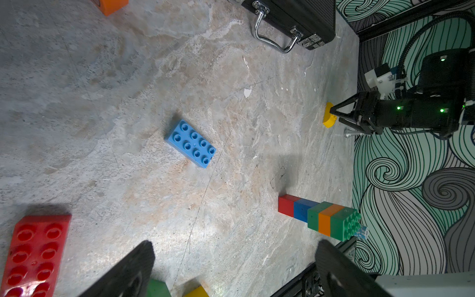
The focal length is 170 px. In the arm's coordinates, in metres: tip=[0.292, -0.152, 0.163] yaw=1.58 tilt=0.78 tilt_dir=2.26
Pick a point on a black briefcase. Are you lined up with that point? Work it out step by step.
Black briefcase: at (304, 19)
Going straight down, the gripper lands at: (163, 191)
Gap right in the image ≈ 0.237 m
Gap up in the image ≈ 0.278 m
Image right, in the arm's axes = (cos(yaw), sin(yaw)) = (cos(1.58), sin(1.58)) = (-0.009, 1.000)
Image up, in the arm's axes = (-sin(yaw), cos(yaw)) = (-1.000, -0.009)
Move = gap right × image right + gap up × image up = 0.237 × (-0.009, 1.000) + 0.278 × (-1.000, -0.009) = (-0.280, 0.234) m
New position = tip + move = (0.292, -0.152) + (-0.280, 0.234) = (0.012, 0.082) m
Distance to move = √((-0.280)² + 0.234²) = 0.365 m
Lined up (within 0.02 m)? 0.365 ≥ 0.02, so no
